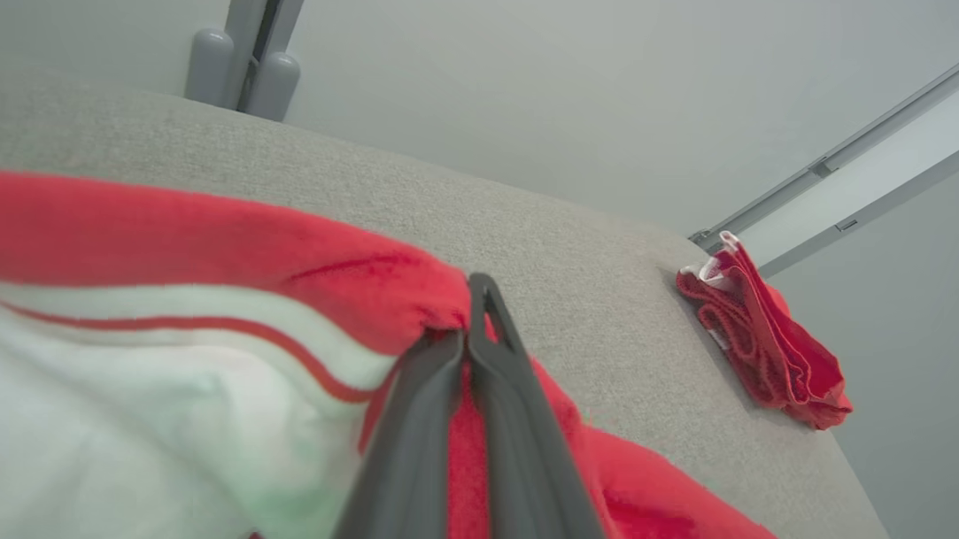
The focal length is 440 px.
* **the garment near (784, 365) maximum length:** 7.3in
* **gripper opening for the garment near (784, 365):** 2.6in
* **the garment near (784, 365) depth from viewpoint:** 13.0in
